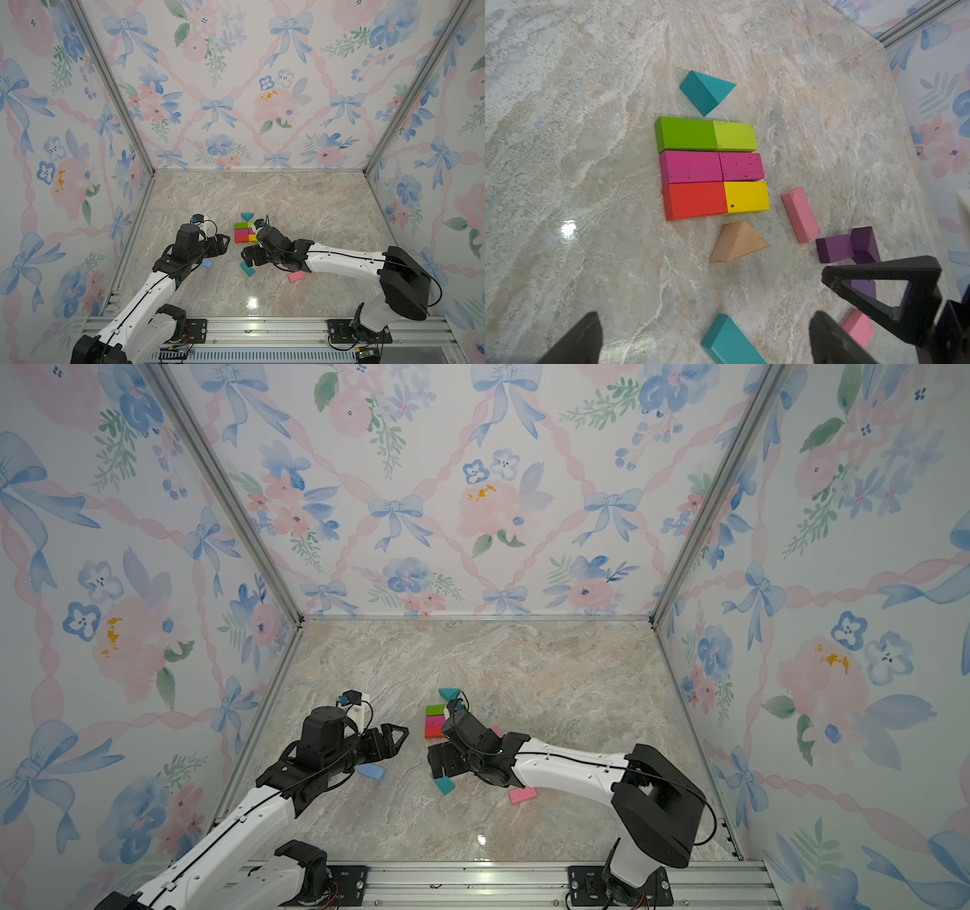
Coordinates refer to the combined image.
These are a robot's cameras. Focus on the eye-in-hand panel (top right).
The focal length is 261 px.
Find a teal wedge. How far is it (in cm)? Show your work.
Position in the image: (705, 91)
Endpoints: (690, 71), (721, 102)
Size in pixels = sqrt((721 - 690)^2 + (102 - 71)^2) = 44 px
Actual size ≈ 4.1 cm
Distance = focal length * actual size / size in pixels = 261 * 4.1 / 44 = 24.3 cm
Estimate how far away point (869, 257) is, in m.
0.353
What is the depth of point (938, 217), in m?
0.633
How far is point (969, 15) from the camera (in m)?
0.608
